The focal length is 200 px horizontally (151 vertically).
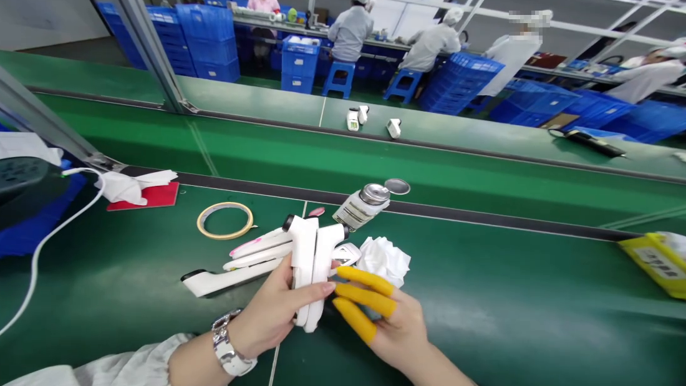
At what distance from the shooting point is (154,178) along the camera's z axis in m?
0.316

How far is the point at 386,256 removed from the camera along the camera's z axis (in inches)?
12.74

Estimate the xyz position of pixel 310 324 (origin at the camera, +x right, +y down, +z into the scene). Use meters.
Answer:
(-0.034, 0.178, 0.198)

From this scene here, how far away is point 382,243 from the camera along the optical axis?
36.2cm

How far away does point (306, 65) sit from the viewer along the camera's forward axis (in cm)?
214.7

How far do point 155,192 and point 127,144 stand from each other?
1.483 feet

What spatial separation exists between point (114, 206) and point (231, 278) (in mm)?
274

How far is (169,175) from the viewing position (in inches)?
13.09

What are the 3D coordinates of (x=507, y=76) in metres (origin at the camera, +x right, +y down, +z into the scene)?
(1.966, -1.904, 2.803)

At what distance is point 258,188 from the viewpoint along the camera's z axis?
0.371 m

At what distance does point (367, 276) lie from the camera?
21.7 cm

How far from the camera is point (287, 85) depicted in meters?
2.373

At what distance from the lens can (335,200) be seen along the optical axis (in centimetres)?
38.8

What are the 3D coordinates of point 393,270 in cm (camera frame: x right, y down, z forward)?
(7.6, 16.3, 33.1)
